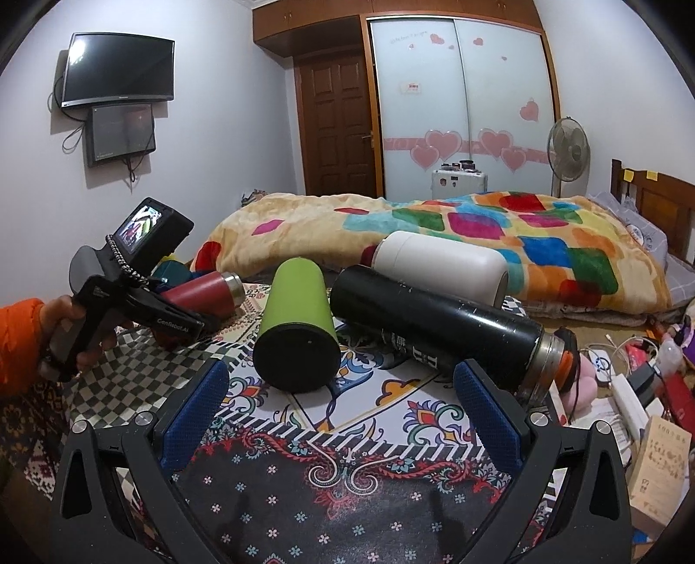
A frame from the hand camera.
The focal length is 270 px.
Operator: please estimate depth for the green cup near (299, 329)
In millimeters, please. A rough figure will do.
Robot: 176 millimeters
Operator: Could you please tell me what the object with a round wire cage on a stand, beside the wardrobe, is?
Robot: It is an electric fan.
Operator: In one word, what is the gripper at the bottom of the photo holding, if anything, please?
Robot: Nothing
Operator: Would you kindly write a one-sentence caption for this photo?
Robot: Several bottles and tumblers lie on patterned cloth in a bedroom, in front of a bed with a colorful blanket.
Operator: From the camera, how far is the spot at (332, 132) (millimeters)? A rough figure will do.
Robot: 2442 millimeters
